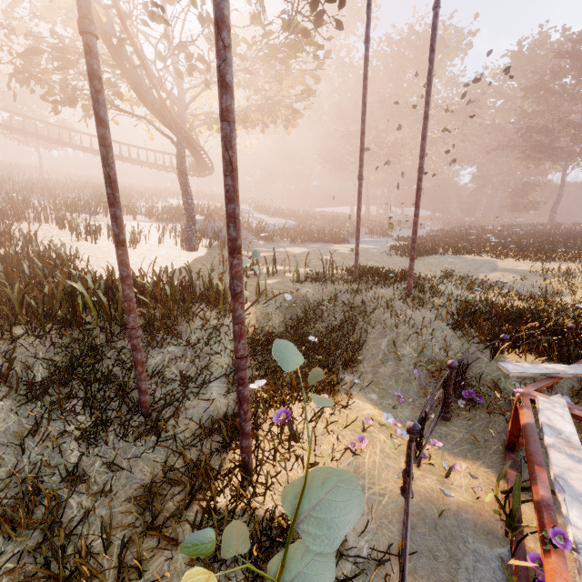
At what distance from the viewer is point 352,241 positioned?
90.9 ft

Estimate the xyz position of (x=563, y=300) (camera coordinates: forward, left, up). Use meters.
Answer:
(10.39, -9.72, -0.34)

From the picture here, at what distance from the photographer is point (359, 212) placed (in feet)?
33.8

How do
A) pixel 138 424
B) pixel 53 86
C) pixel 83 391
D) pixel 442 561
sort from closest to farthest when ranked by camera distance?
pixel 442 561 < pixel 138 424 < pixel 83 391 < pixel 53 86

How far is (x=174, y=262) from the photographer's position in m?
14.9

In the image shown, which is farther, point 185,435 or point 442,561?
point 185,435

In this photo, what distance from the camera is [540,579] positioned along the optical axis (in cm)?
281

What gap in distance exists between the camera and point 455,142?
187ft

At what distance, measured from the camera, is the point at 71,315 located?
6.04 m

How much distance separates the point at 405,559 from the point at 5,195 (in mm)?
27436

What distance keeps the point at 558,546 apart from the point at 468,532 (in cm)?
180

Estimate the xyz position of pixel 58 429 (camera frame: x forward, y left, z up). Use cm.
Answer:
(448, 358, -214)

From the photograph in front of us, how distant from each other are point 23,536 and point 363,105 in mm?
12120

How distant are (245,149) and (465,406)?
77835 millimetres

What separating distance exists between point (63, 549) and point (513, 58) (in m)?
81.8

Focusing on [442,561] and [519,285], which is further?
[519,285]

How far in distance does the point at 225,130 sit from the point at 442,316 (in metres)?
7.21

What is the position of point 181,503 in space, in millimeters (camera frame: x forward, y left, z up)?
(3752, 1413, -2738)

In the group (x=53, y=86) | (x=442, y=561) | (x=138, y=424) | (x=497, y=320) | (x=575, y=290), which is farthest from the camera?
(x=53, y=86)

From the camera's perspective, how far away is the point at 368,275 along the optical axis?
1111 centimetres

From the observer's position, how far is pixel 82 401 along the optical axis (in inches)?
187

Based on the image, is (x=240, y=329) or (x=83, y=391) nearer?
(x=240, y=329)

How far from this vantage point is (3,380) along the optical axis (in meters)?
4.58
